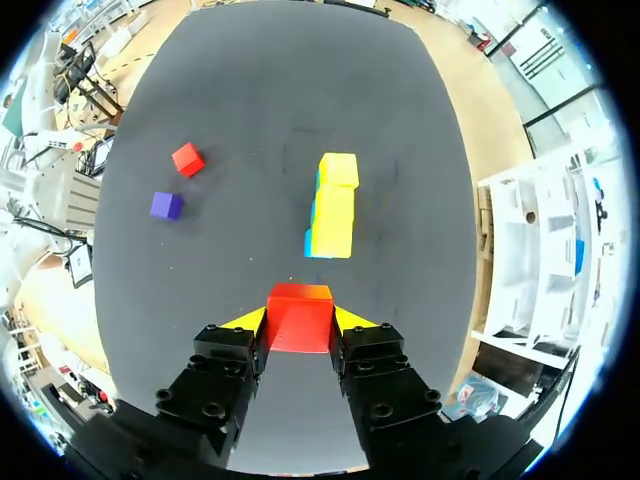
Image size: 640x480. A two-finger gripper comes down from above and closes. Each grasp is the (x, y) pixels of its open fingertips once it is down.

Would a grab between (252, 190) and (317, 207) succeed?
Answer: No

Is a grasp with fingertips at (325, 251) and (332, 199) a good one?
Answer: No

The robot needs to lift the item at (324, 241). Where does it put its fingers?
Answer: [[304, 204], [354, 212]]

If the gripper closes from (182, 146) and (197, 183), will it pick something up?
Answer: Yes

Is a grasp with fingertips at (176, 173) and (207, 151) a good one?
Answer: Yes

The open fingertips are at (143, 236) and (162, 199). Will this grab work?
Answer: No

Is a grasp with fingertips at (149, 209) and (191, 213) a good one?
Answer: Yes

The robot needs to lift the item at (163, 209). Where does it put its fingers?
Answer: [[166, 224], [174, 191]]

